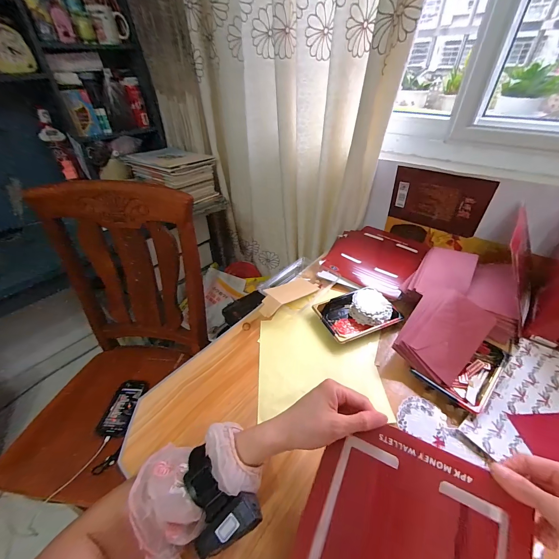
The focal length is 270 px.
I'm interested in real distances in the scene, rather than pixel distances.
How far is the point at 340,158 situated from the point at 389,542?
81.1 centimetres

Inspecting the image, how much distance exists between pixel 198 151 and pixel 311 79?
610mm

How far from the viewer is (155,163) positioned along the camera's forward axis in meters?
0.94

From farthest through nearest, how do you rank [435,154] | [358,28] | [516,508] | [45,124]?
[45,124] → [435,154] → [358,28] → [516,508]

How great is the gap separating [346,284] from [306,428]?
15.89 inches

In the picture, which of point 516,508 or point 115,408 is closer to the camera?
point 516,508

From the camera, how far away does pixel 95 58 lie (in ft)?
3.12

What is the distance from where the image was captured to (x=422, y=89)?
105.4 centimetres

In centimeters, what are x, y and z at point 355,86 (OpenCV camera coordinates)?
(19.5, -49.3, 68.6)

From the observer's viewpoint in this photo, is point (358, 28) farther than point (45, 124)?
No

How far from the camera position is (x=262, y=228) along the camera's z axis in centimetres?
116.1

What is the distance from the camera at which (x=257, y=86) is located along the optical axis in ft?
2.67

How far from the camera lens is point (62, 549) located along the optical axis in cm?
25.9

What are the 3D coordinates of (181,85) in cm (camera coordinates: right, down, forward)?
(-37.1, -73.4, 101.5)

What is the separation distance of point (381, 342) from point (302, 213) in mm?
572

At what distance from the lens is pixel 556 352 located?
1.643 feet

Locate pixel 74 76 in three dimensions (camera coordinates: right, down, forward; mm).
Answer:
(-700, -693, 915)

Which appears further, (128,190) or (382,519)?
(128,190)

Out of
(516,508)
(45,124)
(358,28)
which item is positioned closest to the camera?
(516,508)

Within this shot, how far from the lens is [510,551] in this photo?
0.24 meters

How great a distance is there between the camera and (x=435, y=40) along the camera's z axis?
0.99m

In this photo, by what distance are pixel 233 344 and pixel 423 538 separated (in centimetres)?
38.5

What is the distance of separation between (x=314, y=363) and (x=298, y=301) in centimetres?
15.8
